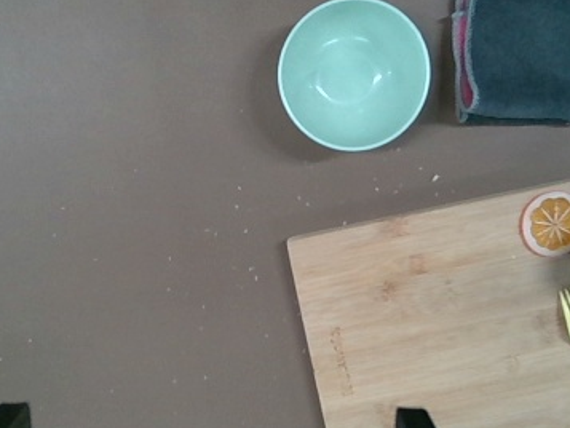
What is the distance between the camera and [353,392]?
1.887ft

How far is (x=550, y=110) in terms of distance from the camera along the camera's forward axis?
522 mm

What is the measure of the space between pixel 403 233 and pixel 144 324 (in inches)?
9.86

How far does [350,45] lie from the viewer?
514 millimetres

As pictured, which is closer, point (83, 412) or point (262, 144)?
point (262, 144)

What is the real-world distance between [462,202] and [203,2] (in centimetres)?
28.5

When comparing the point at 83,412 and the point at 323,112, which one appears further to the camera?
the point at 83,412

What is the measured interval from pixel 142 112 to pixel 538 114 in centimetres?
33.7

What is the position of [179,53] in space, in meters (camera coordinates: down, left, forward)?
(-0.140, 0.092, 0.530)

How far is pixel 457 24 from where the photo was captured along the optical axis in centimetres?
52.0

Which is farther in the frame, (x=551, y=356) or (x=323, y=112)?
(x=551, y=356)

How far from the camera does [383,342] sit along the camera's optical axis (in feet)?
1.859

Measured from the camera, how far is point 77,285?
56.5 cm

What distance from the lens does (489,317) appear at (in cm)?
56.5

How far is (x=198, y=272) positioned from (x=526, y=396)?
12.70 inches

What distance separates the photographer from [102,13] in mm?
522

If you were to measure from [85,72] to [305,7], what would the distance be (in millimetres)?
200

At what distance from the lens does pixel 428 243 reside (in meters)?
0.552

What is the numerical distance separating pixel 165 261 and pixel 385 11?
0.287 meters

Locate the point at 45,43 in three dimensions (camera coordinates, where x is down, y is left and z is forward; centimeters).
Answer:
(-14.8, 20.9, 52.5)

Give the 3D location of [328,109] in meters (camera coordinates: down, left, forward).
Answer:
(-0.089, -0.036, 0.526)
